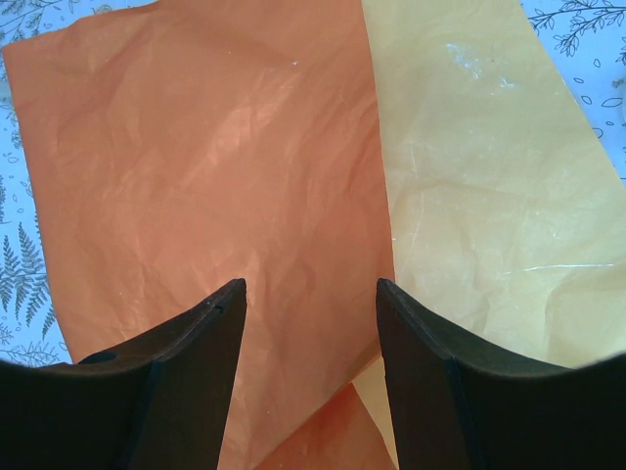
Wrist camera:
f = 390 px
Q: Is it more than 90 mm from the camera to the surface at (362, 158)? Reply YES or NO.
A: YES
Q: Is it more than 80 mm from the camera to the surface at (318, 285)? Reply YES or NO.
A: YES
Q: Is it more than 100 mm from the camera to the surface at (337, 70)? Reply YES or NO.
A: YES
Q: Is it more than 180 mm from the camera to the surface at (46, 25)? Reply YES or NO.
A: YES
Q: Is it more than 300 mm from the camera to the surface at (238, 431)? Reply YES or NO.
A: NO
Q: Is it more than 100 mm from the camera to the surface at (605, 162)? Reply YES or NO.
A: YES
